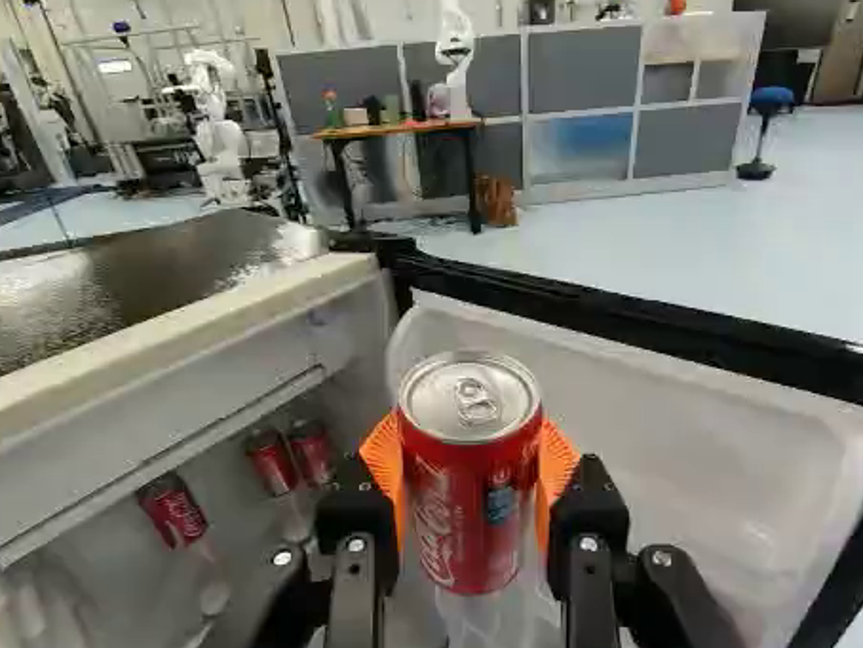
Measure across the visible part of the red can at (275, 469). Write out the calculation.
Real size ≈ 10.5 cm
Endpoints: (258, 434), (287, 492)
Size in pixels = √((287 − 258)² + (492 − 434)²) = 65 px
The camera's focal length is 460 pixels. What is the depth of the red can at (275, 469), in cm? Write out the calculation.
Distance from the camera = focal length × real size ÷ size in pixels = 460 × 10.5 ÷ 65 = 74.3 cm
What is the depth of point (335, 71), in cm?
308.3
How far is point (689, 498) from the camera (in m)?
0.376
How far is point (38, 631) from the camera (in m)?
0.395
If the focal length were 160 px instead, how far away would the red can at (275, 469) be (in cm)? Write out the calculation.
Distance from the camera = focal length × real size ÷ size in pixels = 160 × 10.5 ÷ 65 = 25.8 cm
